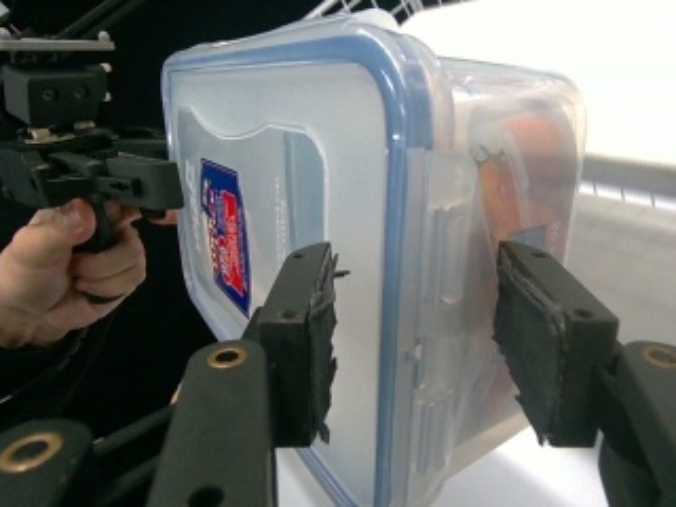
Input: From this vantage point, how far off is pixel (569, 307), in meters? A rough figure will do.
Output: about 0.07 m
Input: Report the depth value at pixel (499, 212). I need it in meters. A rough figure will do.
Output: about 0.10 m
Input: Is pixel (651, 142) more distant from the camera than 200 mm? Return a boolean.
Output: true
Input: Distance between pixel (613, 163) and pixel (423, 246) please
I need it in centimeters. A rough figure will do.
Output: about 40 cm
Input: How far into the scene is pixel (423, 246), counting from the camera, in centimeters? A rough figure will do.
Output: about 8 cm
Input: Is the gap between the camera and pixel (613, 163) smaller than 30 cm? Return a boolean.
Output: false
